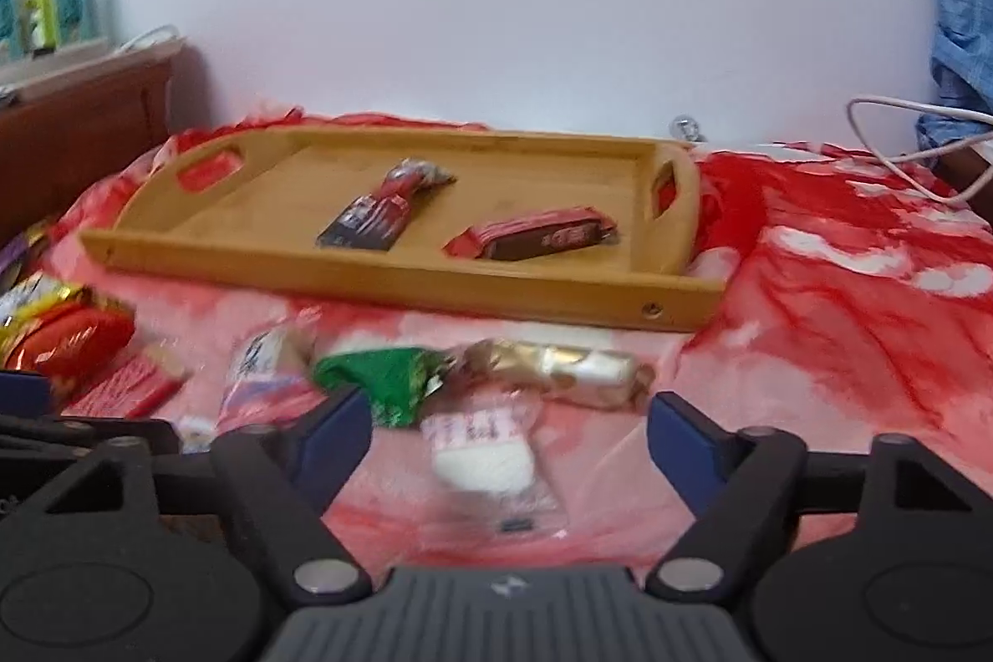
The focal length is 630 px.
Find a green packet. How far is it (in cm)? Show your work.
Pixel: (394, 379)
Edges: (381, 348), (381, 425)
Size in the image = 425 - 348 = 77 px
Real size ≈ 2.8 cm
Depth = focal length × real size / size in the image = 630 × 2.8 / 77 = 22.9 cm
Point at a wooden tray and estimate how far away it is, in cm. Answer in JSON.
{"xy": [236, 210], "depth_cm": 39.9}
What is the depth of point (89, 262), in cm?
35.0
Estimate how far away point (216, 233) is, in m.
0.36
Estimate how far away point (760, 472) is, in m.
0.08
